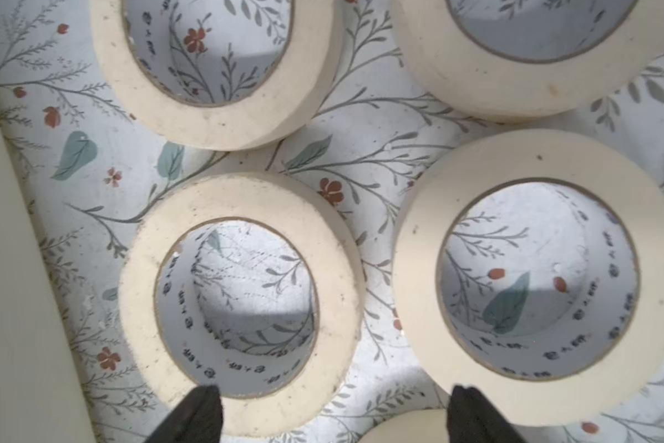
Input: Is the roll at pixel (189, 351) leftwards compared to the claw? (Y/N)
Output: Y
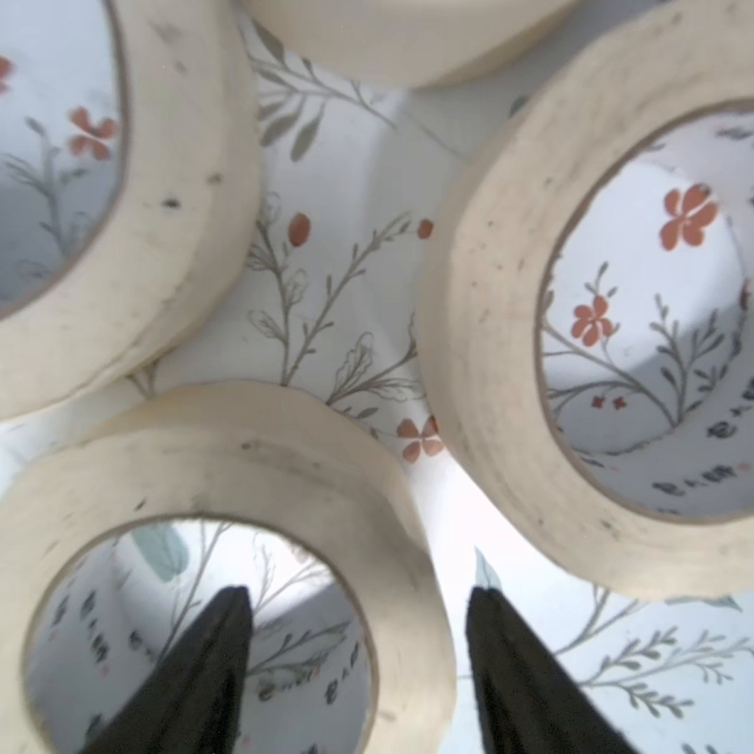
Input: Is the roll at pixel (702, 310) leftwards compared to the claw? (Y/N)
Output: N
